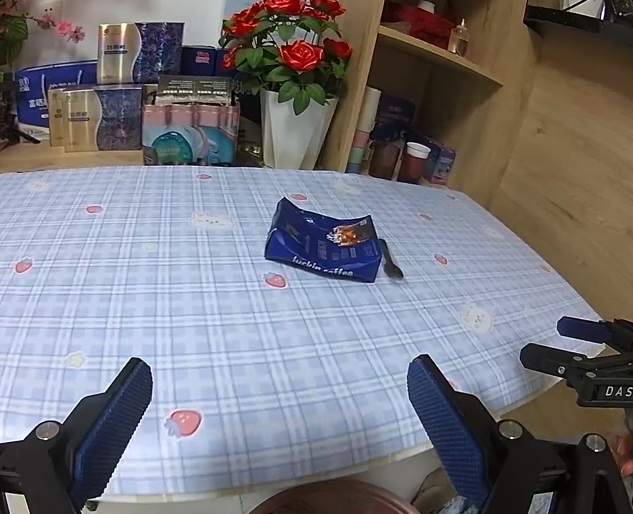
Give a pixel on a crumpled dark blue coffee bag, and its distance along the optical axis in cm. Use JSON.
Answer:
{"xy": [322, 250], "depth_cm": 46.1}

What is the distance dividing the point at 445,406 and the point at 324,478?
0.218 meters

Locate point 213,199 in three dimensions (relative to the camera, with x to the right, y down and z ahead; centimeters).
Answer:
(-17.0, -9.6, 55.0)

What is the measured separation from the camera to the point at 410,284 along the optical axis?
0.473 m

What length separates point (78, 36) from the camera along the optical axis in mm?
572

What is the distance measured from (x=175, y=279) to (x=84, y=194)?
0.285 meters

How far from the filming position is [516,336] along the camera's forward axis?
429 mm

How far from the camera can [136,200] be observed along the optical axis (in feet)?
1.623

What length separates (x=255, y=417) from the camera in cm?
25.7

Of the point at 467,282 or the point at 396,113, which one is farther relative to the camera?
the point at 396,113

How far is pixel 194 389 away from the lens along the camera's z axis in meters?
0.263

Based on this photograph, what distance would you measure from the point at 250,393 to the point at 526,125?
1006 millimetres

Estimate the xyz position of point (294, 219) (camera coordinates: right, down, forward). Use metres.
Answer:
(-0.030, -0.053, 0.489)

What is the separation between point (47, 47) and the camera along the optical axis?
2.093ft

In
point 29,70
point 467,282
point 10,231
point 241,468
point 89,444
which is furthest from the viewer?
point 29,70

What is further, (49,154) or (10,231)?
(49,154)

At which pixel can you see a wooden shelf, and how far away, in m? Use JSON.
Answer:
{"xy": [475, 69], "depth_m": 0.706}

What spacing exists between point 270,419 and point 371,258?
9.50 inches

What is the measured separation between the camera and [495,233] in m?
0.737

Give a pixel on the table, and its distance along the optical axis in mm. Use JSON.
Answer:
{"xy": [67, 283], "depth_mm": 314}
